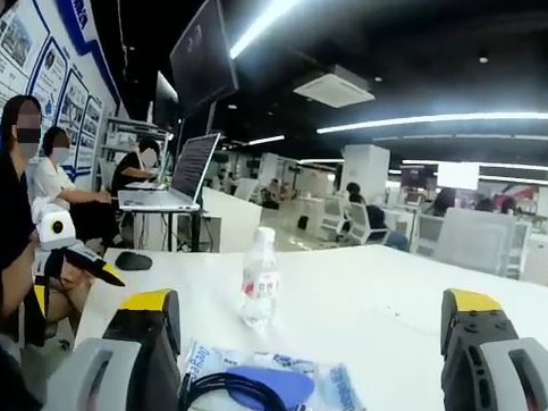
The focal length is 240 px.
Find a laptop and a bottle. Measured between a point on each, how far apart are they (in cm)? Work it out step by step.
Laptop: at (182, 196), depth ≈ 77.2 cm
Bottle: at (259, 285), depth ≈ 35.3 cm
Difference in the image plane ≈ 38.8 cm
Depth difference = 77.2 - 35.3 = 41.9 cm
Straight-line distance = √(difference in the image plane² + depth difference²) = √(38.8² + 41.9²) = 57.1 cm
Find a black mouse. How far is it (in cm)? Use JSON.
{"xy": [128, 261], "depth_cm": 43.8}
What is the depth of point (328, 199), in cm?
398.5
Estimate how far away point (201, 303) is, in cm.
40.0
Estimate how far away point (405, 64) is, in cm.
276.9
